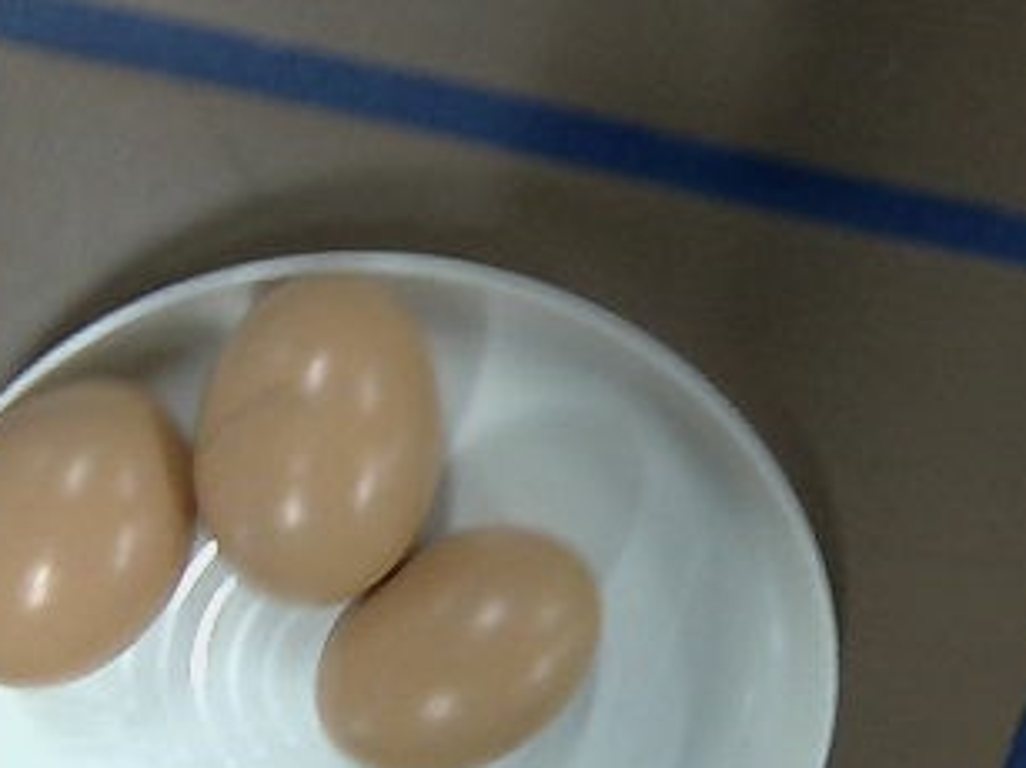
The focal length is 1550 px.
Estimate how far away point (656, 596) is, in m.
0.320
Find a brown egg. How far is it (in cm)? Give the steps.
Position in the image: (58, 542)
Opposite edges: (60, 385), (60, 679)
Size in the image = 679 - 385 = 294 px
Physical size: about 5.3 cm
Depth = focal length * physical size / size in the image = 1550 * 5.3 / 294 = 27.9 cm
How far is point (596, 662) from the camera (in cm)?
32.5
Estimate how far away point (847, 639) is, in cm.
33.5
